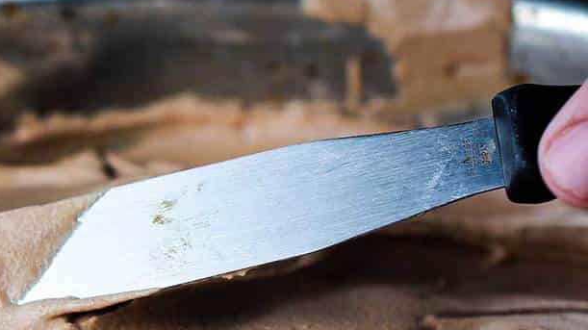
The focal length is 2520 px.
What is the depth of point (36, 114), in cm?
61.0
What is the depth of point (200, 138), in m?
0.610
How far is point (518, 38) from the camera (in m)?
0.585
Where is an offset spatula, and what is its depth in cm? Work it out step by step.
Pixel: (296, 198)
Opposite edges: (21, 297), (575, 87)
Span in the image = sqrt((575 - 21)^2 + (297 - 87)^2) = 592 px
Physical span ≈ 11.5 cm
Depth = focal length * physical span / span in the image = 2520 * 11.5 / 592 = 49.0 cm
